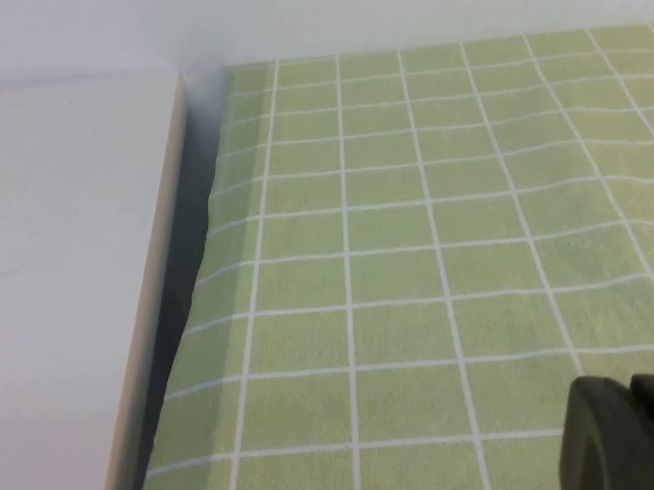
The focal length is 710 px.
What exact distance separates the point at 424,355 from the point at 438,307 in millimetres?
33

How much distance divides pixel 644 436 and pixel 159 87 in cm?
54.4

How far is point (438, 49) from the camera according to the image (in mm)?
575

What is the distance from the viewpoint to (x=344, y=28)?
0.573 m

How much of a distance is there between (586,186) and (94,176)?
1.041ft

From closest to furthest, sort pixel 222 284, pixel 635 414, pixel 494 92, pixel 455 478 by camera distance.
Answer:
pixel 635 414 < pixel 455 478 < pixel 222 284 < pixel 494 92

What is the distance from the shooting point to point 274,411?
0.314 meters

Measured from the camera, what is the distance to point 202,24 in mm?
571

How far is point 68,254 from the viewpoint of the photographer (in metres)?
0.423

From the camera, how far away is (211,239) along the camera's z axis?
41.6 centimetres

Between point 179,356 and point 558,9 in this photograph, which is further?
point 558,9

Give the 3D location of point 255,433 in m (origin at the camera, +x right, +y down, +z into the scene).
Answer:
(-0.031, 0.081, 0.306)

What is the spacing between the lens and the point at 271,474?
290 millimetres

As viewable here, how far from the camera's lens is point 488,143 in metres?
0.464

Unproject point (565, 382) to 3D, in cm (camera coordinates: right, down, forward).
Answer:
(10.4, 6.0, 31.0)

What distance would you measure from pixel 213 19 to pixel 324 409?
0.369 metres

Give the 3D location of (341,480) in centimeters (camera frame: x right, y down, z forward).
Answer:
(0.6, 9.4, 28.5)

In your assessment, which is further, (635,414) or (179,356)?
(179,356)

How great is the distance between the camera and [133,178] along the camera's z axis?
481mm

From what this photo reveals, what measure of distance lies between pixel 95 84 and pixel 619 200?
0.420 m

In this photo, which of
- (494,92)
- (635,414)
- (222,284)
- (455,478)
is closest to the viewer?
(635,414)

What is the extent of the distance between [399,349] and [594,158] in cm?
19.7

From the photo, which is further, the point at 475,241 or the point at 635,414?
the point at 475,241
